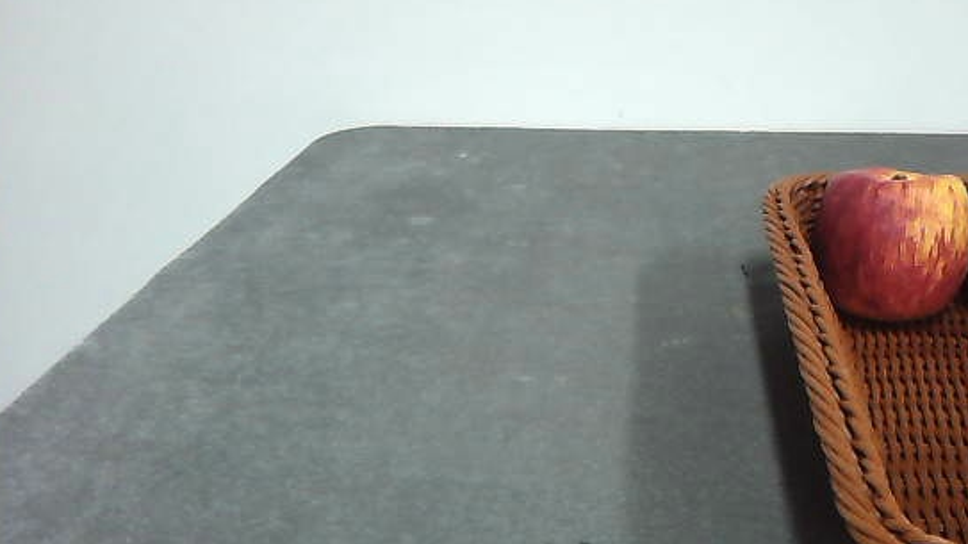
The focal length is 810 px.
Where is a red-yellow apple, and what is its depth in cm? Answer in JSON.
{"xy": [894, 227], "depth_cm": 35.7}
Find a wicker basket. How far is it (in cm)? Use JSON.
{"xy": [920, 405], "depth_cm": 33.7}
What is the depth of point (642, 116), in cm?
68.8
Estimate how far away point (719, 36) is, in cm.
65.1
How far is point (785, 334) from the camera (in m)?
0.405
